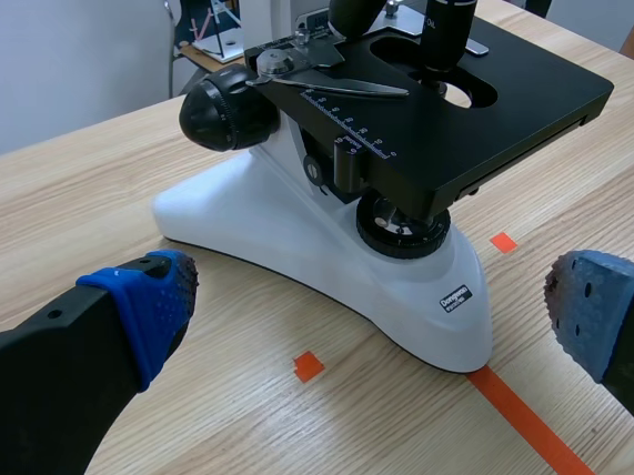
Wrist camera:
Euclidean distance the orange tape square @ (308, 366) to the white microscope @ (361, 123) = 190 mm
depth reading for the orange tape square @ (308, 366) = 323 mm
